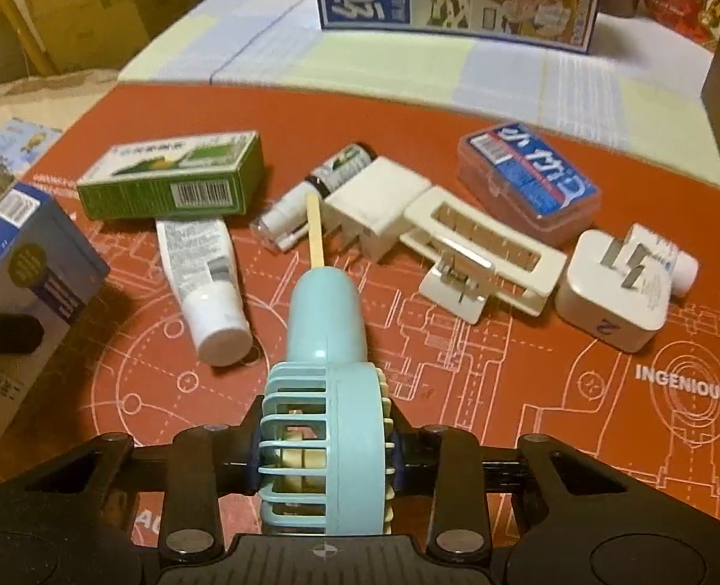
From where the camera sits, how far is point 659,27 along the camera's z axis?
0.447m

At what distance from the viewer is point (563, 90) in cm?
34.7

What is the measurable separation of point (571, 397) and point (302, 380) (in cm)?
15.2

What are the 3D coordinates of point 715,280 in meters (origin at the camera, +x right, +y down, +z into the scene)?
(0.233, -0.009, 0.236)

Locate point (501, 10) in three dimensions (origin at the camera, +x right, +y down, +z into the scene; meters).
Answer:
(0.140, -0.267, 0.367)

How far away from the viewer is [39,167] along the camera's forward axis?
0.332 m

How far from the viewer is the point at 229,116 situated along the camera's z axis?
0.346 m

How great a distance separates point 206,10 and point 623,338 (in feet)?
1.870

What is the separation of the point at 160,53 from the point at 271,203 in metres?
0.299

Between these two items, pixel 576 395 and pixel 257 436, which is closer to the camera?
pixel 257 436

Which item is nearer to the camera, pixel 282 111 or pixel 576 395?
pixel 576 395

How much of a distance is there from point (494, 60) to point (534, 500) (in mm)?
403

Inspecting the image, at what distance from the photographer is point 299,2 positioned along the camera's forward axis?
470mm

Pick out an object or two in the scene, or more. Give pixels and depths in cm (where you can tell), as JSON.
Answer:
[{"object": "pale flat wooden stick", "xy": [314, 232], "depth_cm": 24.3}, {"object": "mint-green plastic handheld fan", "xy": [326, 359]}]

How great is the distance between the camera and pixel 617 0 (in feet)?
1.426

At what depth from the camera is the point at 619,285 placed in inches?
8.08

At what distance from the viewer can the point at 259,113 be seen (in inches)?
13.55

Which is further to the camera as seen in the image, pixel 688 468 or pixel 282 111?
pixel 282 111
